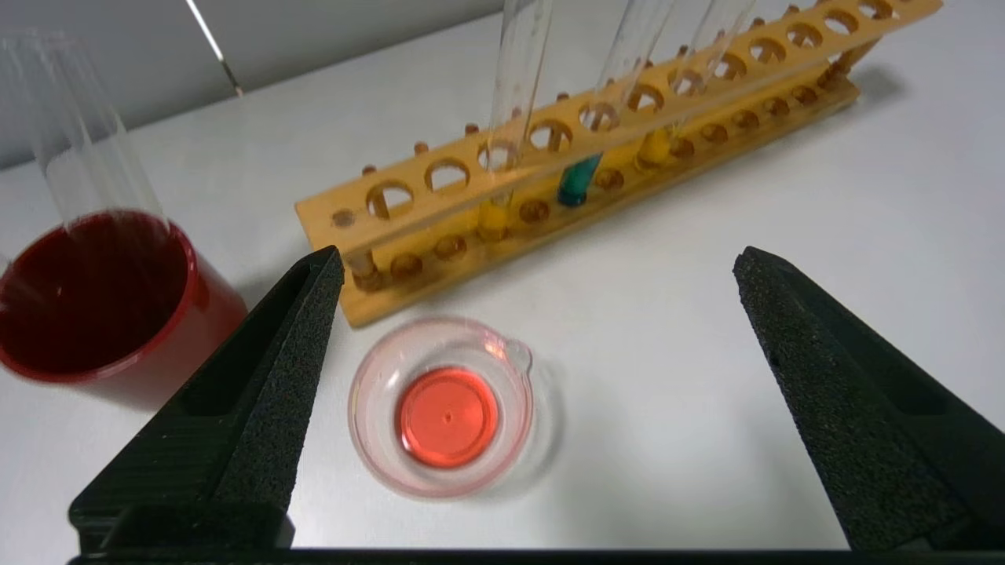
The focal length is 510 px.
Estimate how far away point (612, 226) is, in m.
0.35
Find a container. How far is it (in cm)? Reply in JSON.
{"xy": [444, 408], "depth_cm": 28.5}
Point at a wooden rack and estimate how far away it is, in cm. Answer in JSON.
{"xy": [597, 149], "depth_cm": 26.9}
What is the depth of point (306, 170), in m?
0.36
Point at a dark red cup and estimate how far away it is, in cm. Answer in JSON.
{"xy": [95, 302], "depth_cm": 24.8}
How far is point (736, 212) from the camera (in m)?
0.35
